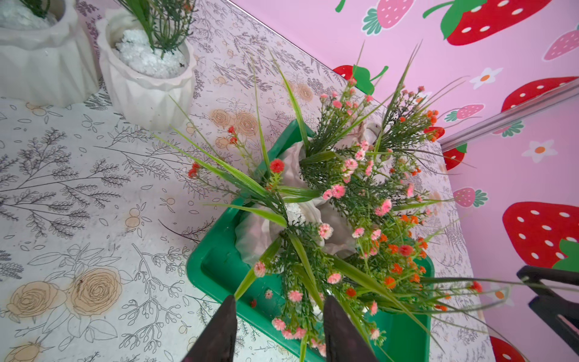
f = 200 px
Gripper shoves the potted gypsophila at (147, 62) sideways, camera view: which way does it go, right or left? left
Cropping away the half of the image without the potted gypsophila, which half would be kept, right or left? left
